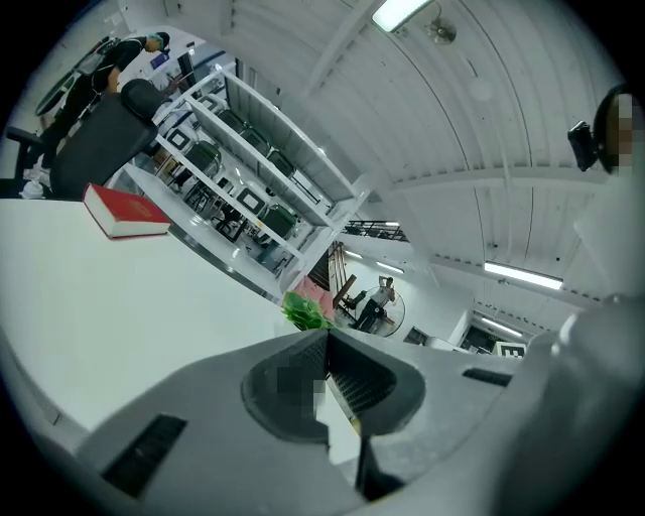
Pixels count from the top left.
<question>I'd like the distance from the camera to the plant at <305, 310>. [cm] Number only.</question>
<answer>37.4</answer>
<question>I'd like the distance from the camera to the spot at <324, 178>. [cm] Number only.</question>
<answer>161.9</answer>
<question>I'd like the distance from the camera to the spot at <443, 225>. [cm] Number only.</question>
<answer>221.0</answer>
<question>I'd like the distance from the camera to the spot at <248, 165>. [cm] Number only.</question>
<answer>144.9</answer>
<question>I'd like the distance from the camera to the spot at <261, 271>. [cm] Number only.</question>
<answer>160.5</answer>
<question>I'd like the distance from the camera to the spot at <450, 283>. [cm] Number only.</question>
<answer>333.0</answer>
